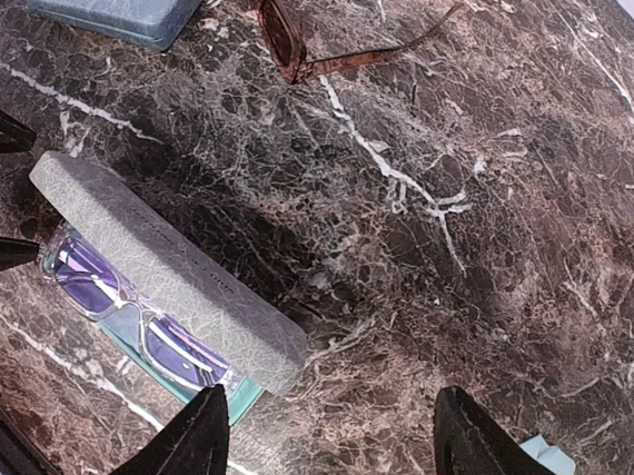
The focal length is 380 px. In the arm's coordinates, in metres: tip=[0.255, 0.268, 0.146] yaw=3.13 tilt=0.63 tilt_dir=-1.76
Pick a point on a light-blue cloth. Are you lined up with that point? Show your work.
Light-blue cloth: pixel (548, 455)
Going straight down, the gripper lands at: (312, 359)
Gap right in the picture ≈ 0.189 m
Gap up in the picture ≈ -0.115 m
Picture right, in the arm's axes = (cos(yaw), sin(yaw)) = (cos(3.13), sin(3.13)) = (-1.000, 0.012)
Picture up, in the arm's axes = (-sin(yaw), cos(yaw)) = (-0.012, -1.000)
Move = gap right × picture right + gap up × picture up = 0.189 × (-1.000, 0.012) + (-0.115) × (-0.012, -1.000) = (-0.188, 0.117) m
Target = tip + move = (0.255, 0.268) + (-0.188, 0.117) = (0.067, 0.385) m
Length of the move = √((-0.188)² + 0.117²) = 0.221 m
Lined up (within 0.02 m)? 0.221 ≥ 0.02, so no
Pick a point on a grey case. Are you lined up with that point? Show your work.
Grey case: pixel (263, 344)
Going straight down, the gripper lands at: (312, 359)
Gap right in the picture ≈ -0.021 m
Gap up in the picture ≈ 0.010 m
Picture right, in the arm's axes = (cos(yaw), sin(yaw)) = (cos(3.13), sin(3.13)) = (-1.000, 0.012)
Picture up, in the arm's axes = (-sin(yaw), cos(yaw)) = (-0.012, -1.000)
Move = gap right × picture right + gap up × picture up = -0.021 × (-1.000, 0.012) + 0.010 × (-0.012, -1.000) = (0.021, -0.010) m
Target = tip + move = (0.255, 0.268) + (0.021, -0.010) = (0.276, 0.258) m
Length of the move = √(0.021² + (-0.010)²) = 0.023 m
Lined up (within 0.02 m)? 0.023 ≥ 0.02, so no
